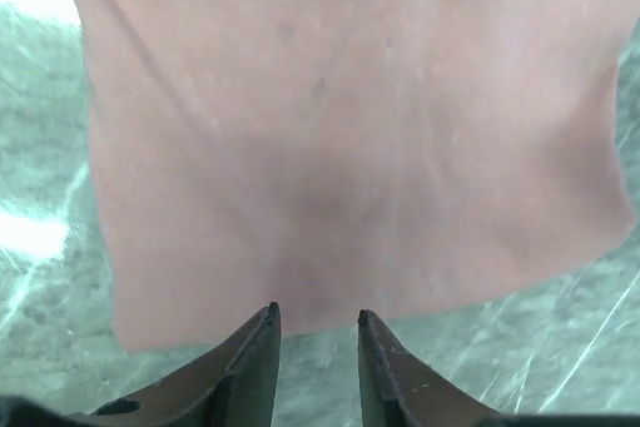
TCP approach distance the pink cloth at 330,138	9 centimeters
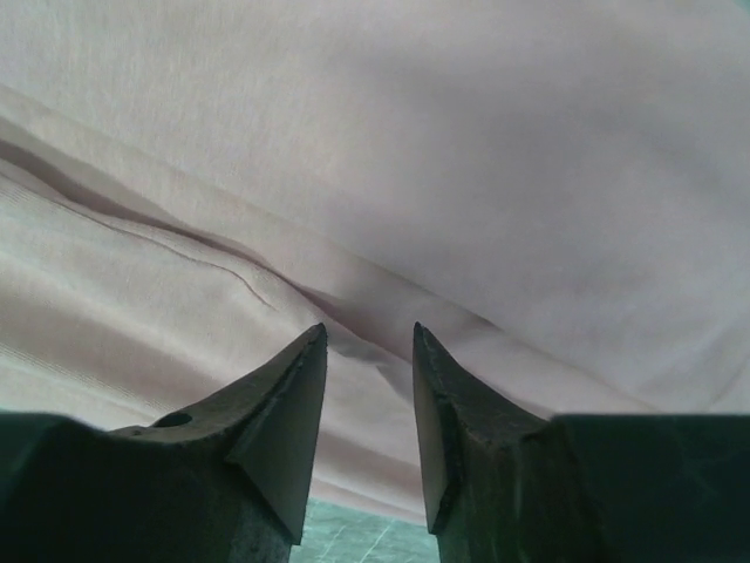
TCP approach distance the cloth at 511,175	3 centimeters
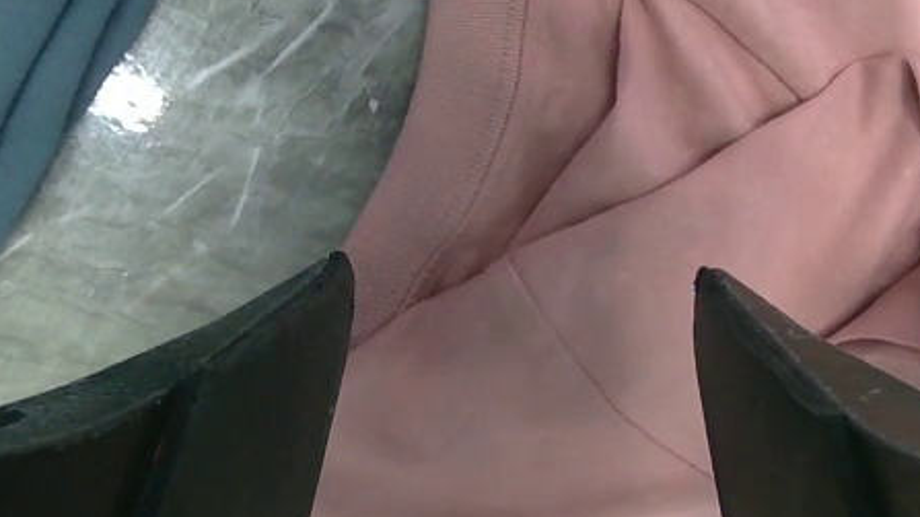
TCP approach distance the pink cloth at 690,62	7 centimeters
